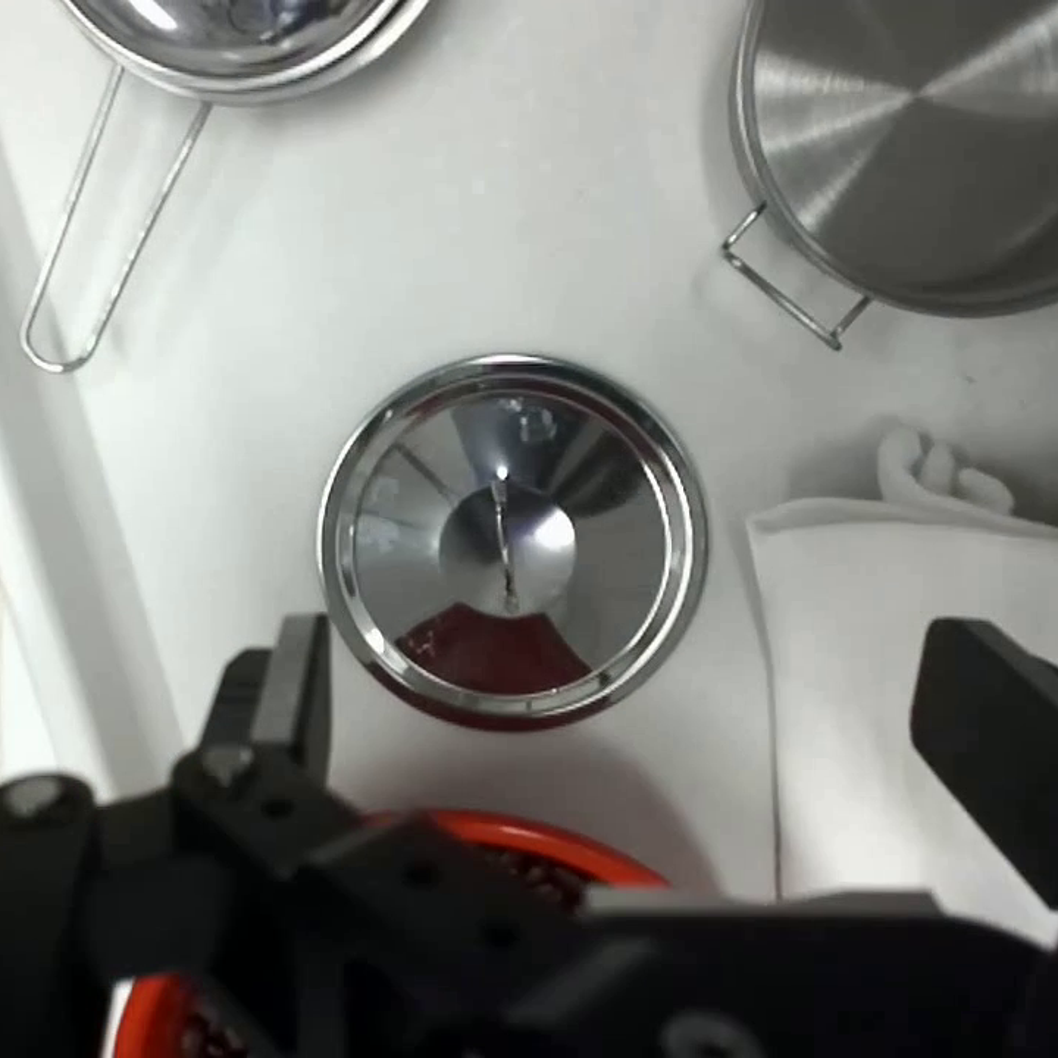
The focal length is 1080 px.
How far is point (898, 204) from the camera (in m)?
0.245
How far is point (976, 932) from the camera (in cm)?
9.5
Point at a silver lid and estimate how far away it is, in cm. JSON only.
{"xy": [509, 526], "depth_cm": 27.7}
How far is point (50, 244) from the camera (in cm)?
27.5
